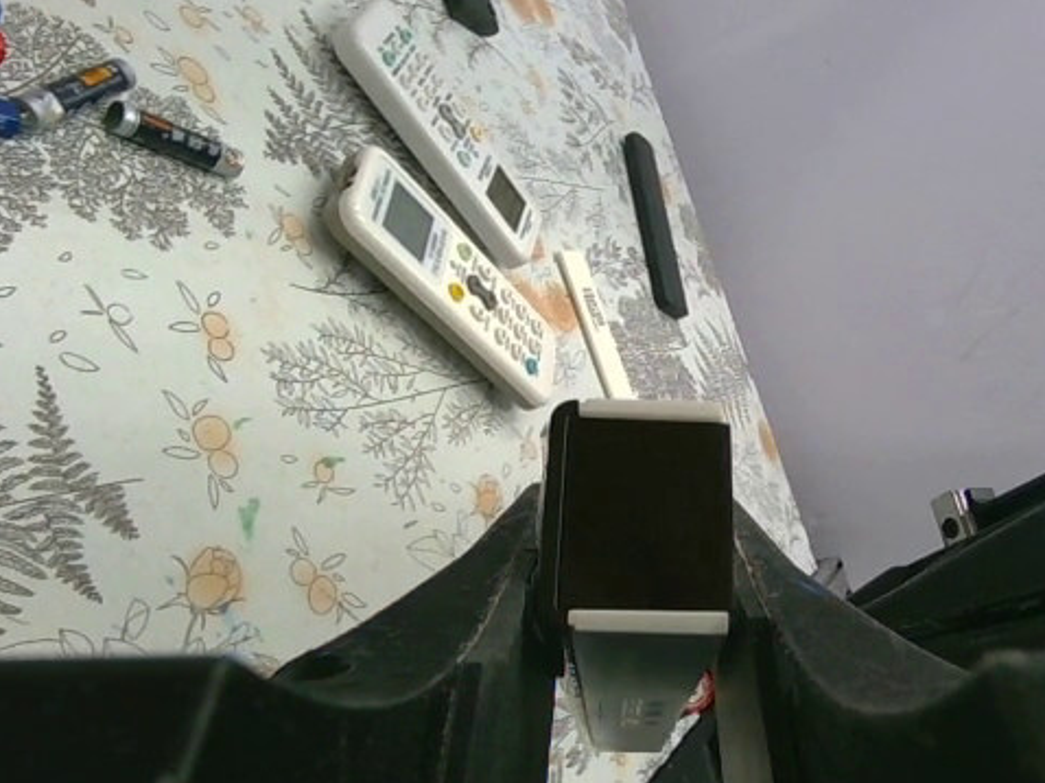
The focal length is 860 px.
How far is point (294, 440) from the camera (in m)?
0.281
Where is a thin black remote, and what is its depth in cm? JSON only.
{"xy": [654, 230], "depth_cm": 64.7}
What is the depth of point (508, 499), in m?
0.382
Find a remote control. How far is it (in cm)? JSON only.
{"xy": [383, 215], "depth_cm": 32.6}
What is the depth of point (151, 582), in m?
0.223
